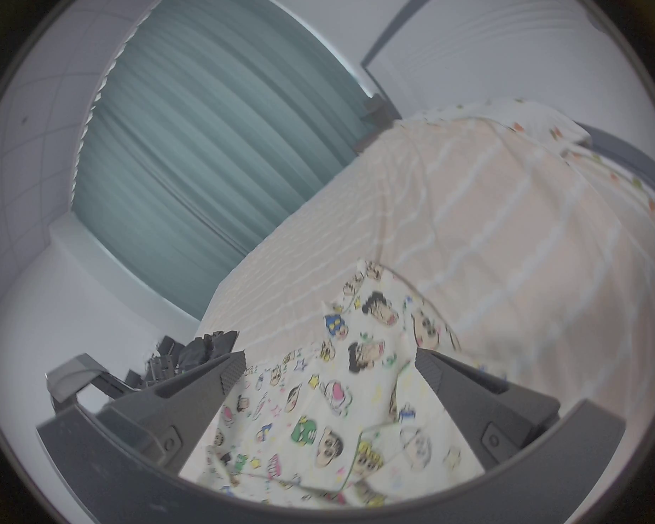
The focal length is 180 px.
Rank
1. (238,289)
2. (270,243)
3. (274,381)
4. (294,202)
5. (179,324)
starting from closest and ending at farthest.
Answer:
(274,381), (238,289), (270,243), (294,202), (179,324)

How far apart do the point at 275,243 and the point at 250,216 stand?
0.70 meters

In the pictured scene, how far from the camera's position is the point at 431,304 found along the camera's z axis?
234 mm

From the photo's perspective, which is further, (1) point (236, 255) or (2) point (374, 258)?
(1) point (236, 255)

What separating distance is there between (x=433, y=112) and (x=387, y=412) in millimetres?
817

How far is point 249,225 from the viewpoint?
63.06 inches

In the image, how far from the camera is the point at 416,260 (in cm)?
29.8

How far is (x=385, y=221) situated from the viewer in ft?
1.38

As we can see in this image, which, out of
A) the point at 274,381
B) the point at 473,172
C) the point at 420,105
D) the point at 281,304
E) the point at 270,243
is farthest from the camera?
the point at 270,243

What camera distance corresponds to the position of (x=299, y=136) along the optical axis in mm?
1218

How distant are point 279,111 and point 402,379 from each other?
1601mm

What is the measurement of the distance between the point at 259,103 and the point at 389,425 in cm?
171.2

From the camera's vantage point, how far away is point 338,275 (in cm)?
42.8

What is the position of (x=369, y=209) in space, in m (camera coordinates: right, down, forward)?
(0.122, -0.153, 0.515)

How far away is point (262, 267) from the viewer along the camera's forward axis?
92.5 cm

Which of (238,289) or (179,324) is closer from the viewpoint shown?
(238,289)

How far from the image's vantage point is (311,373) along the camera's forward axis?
0.954ft

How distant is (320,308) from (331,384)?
0.580 ft

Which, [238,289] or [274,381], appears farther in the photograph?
[238,289]

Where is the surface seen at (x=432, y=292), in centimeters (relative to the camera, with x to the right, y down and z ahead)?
(15.3, 4.5, 24.4)

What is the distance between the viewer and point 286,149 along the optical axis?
4.149ft

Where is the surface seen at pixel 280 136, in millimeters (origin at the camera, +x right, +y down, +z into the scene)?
(-357, -954, 1200)

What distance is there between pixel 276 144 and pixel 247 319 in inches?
49.90
